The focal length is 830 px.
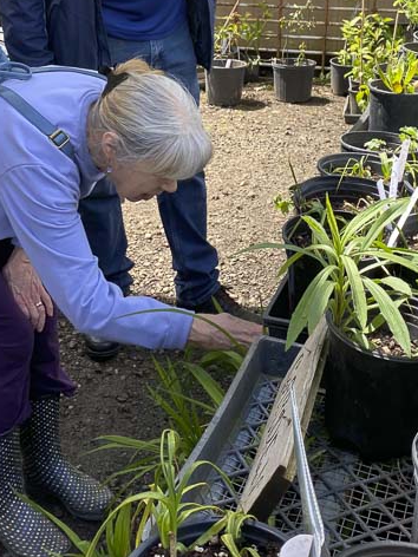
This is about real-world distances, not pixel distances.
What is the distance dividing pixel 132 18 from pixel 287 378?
170 centimetres

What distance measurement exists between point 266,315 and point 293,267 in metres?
0.16

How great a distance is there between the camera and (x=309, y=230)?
8.27ft

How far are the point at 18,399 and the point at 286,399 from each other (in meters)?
0.91

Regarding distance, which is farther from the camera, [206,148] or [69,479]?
[69,479]

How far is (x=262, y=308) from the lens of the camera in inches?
139

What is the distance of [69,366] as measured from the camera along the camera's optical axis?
324 cm

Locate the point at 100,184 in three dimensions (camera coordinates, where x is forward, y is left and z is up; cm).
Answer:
(291, 38, 33)

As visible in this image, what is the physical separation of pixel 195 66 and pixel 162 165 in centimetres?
161

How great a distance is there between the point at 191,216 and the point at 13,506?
1258mm

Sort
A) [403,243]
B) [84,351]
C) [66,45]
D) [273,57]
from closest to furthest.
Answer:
[403,243], [66,45], [84,351], [273,57]

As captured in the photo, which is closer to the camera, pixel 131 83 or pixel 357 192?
pixel 131 83

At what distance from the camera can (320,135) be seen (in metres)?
5.80

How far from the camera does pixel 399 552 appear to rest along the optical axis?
54.7 inches

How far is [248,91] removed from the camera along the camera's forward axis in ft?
22.7

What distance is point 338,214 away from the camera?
2544 millimetres

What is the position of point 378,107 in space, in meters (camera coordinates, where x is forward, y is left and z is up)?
(3.64, -0.76, 0.76)

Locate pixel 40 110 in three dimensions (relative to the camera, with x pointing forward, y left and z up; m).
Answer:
(1.76, 0.36, 0.36)

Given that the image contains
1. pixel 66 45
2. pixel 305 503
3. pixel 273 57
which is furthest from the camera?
pixel 273 57

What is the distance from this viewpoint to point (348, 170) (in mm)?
2813

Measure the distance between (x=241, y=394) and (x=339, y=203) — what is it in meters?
0.95

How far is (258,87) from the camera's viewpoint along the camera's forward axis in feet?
23.0

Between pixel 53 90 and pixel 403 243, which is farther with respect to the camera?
pixel 403 243
